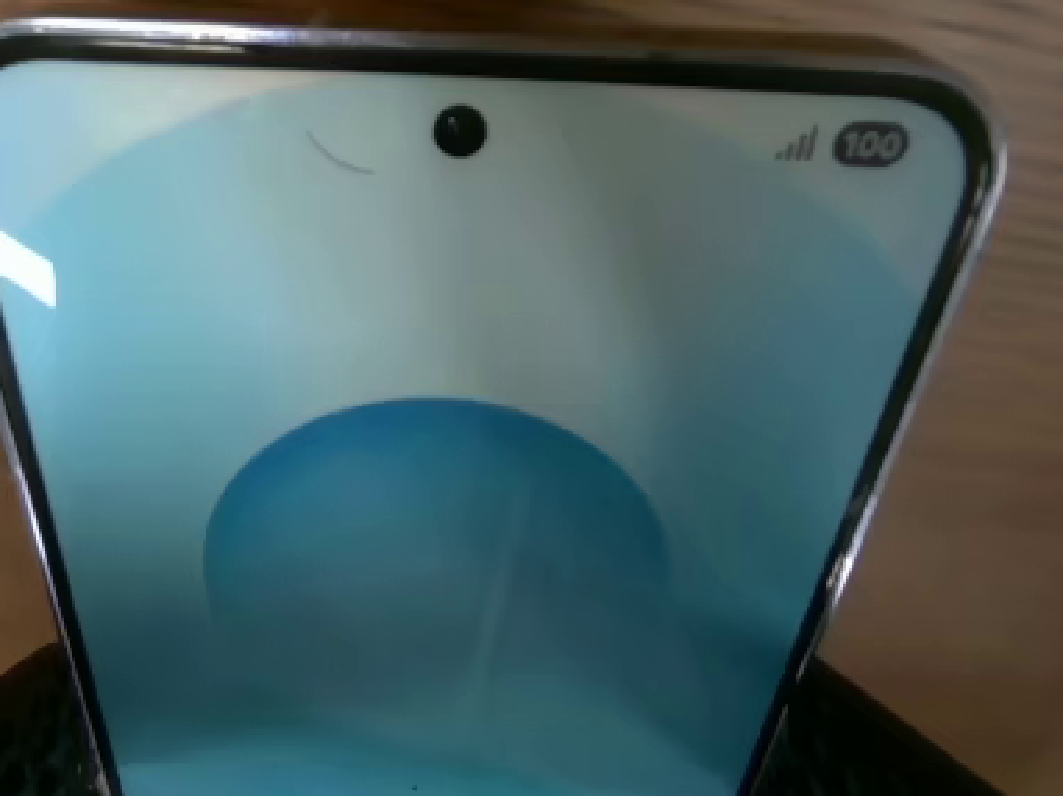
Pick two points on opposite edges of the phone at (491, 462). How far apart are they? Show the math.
Real size: about 7.0 cm
Edge pixels: (6, 440), (881, 480)
Apparent size = sqrt((881 - 6)^2 + (480 - 440)^2) = 876 px
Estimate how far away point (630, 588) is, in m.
0.077
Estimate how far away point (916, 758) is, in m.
0.070
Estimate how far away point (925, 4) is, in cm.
8.5
